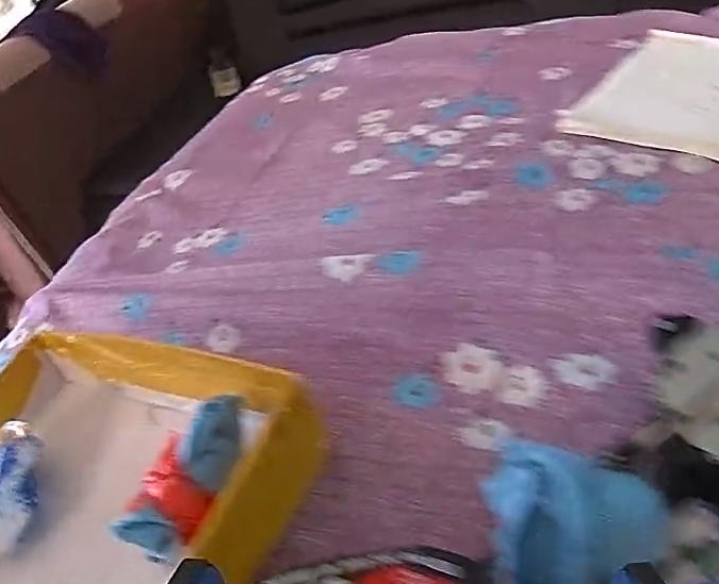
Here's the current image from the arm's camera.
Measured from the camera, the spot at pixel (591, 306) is 293 mm away.
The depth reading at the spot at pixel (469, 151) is 447 mm.
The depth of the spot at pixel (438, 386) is 287 mm.
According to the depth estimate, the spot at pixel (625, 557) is 157 mm from the camera.
